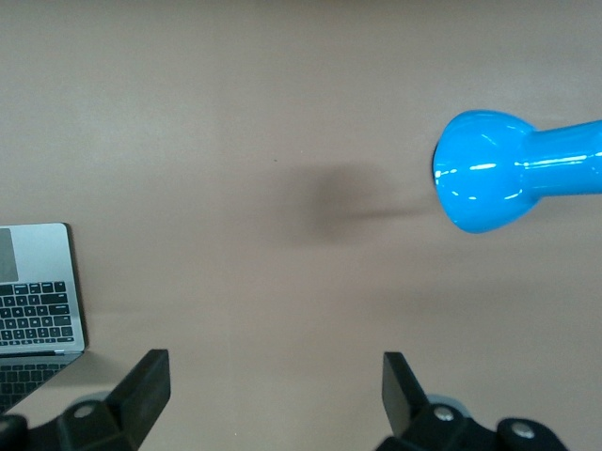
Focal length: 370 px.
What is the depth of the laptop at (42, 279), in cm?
53.8
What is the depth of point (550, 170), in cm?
27.5
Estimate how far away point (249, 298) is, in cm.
58.3
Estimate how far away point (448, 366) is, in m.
0.61
